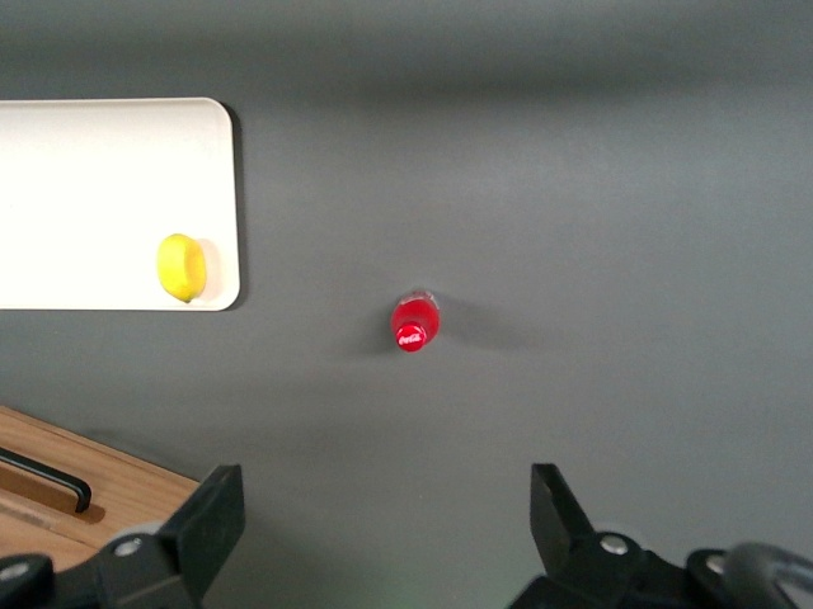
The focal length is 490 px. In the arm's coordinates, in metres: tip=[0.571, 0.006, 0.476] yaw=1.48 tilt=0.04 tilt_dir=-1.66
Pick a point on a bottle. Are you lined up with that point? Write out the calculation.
Bottle: pixel (416, 316)
Where the gripper would land: (421, 306)
Error right in the picture ~ -0.004 m
Error up in the picture ~ -0.006 m
Picture right, in the arm's axes = (cos(yaw), sin(yaw)) = (cos(1.48), sin(1.48)) = (0.091, 0.996)
Picture up, in the arm's axes = (-sin(yaw), cos(yaw)) = (-0.996, 0.091)
Move = error right * picture right + error up * picture up = -0.004 * (0.091, 0.996) + (-0.006) * (-0.996, 0.091) = (0.006, -0.005) m
Target = tip + move = (0.571, 0.006) + (0.006, -0.005) = (0.577, 0.001) m
Distance to move = sqrt(0.006**2 + (-0.005)**2) = 0.008 m
Lined up (within 0.02 m)? 0.008 < 0.02, so yes
